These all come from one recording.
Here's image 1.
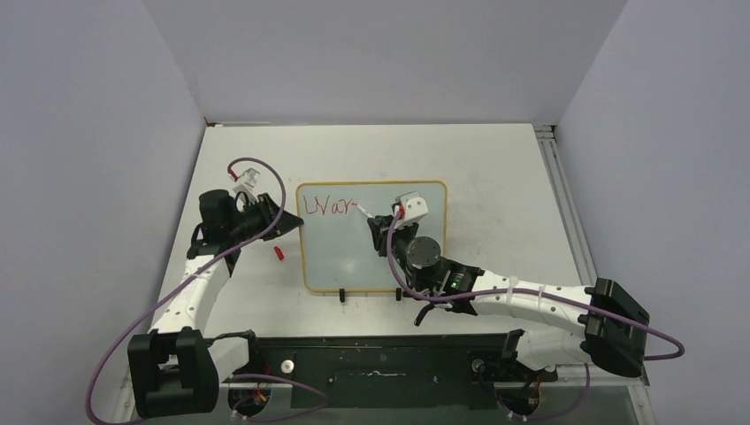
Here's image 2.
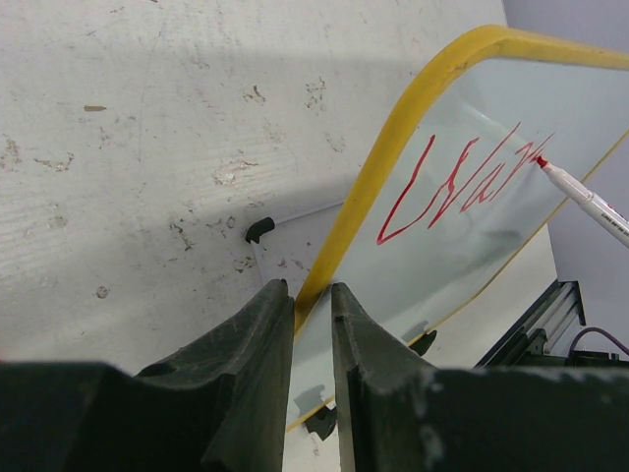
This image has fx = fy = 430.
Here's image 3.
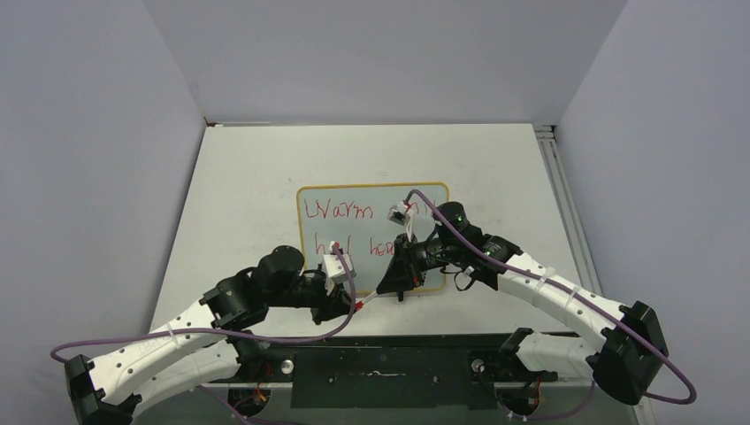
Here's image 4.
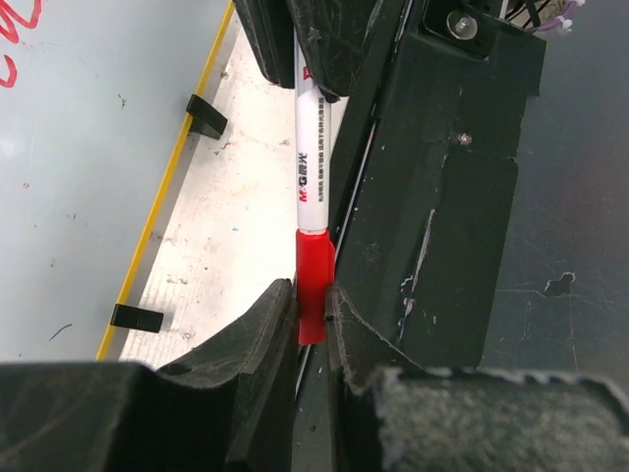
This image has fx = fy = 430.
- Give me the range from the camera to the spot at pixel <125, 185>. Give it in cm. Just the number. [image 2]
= 26.5
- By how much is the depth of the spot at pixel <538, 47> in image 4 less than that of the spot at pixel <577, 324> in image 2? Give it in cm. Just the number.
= 41.0
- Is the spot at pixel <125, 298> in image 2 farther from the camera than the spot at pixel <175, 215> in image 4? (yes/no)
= no
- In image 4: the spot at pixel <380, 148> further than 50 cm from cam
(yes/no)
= no
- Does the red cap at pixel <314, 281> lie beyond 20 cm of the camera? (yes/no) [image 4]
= no
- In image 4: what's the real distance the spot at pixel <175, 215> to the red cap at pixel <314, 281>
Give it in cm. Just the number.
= 19.1
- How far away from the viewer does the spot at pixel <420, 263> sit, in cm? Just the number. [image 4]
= 33.4
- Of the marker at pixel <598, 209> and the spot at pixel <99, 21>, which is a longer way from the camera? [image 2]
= spot at pixel <99, 21>
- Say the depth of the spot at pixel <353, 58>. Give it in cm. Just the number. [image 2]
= 43.0
